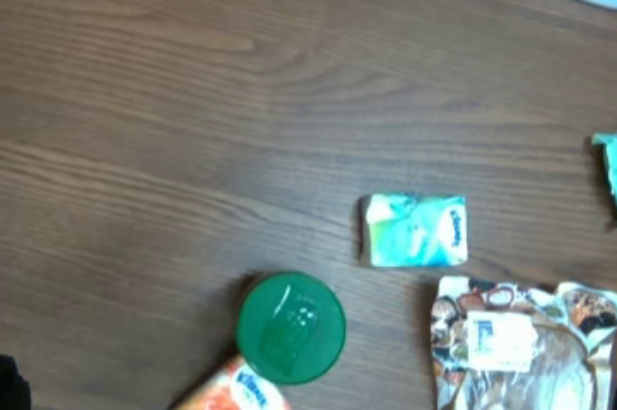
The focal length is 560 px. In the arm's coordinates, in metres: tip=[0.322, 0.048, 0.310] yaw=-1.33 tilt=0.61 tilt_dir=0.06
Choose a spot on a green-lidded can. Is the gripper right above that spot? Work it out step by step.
Green-lidded can: pixel (291, 325)
Going straight down, the gripper lands at: (243, 308)
Offset right in the picture ~ 0.027 m
Offset up in the picture ~ -0.010 m
Picture right, in the arm's axes = (cos(yaw), sin(yaw)) = (cos(-1.33), sin(-1.33)) = (0.238, -0.971)
Picture up, in the arm's axes = (-sin(yaw), cos(yaw)) = (0.971, 0.238)
Move = offset right * picture right + offset up * picture up = 0.027 * (0.238, -0.971) + (-0.010) * (0.971, 0.238) = (-0.003, -0.029) m
Target = tip + move = (0.322, 0.048) + (-0.003, -0.029) = (0.319, 0.019) m
Distance to move = sqrt((-0.003)**2 + (-0.029)**2) = 0.029 m
Lined up (within 0.02 m)? 0.029 >= 0.02, so no
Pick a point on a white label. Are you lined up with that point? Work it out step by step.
White label: pixel (501, 330)
Going straight down, the gripper lands at: (243, 308)
Offset right in the picture ~ 0.186 m
Offset up in the picture ~ -0.020 m
Picture right, in the arm's axes = (cos(yaw), sin(yaw)) = (cos(-1.33), sin(-1.33)) = (0.238, -0.971)
Picture up, in the arm's axes = (-sin(yaw), cos(yaw)) = (0.971, 0.238)
Move = offset right * picture right + offset up * picture up = 0.186 * (0.238, -0.971) + (-0.020) * (0.971, 0.238) = (0.025, -0.185) m
Target = tip + move = (0.322, 0.048) + (0.025, -0.185) = (0.347, -0.137) m
Distance to move = sqrt(0.025**2 + (-0.185)**2) = 0.187 m
Lined up (within 0.02 m)? 0.187 >= 0.02, so no
